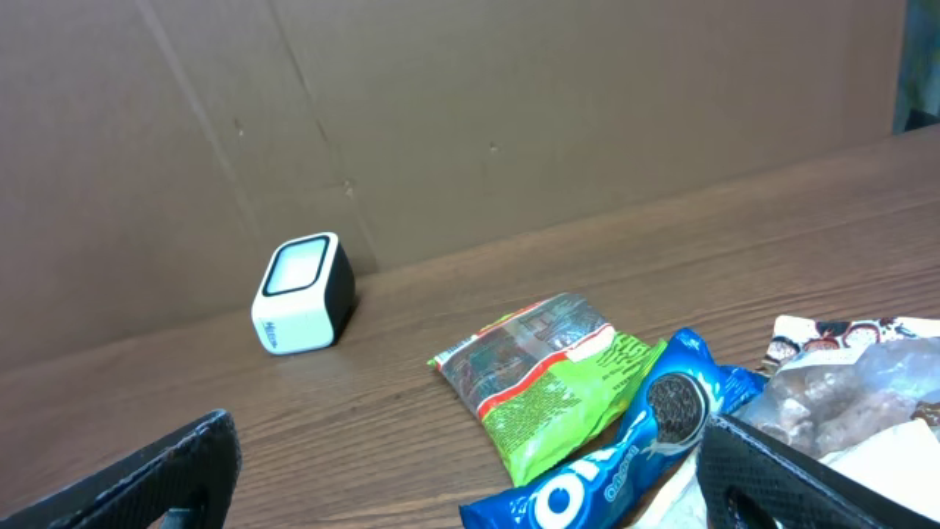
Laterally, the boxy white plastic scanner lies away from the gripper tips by 7 inches to the left.
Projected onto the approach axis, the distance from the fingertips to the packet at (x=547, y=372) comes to 8 inches.
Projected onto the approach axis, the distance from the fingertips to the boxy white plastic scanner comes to 14 inches.
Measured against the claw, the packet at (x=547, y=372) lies right.
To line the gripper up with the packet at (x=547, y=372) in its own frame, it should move 2 inches to the right and 6 inches down.
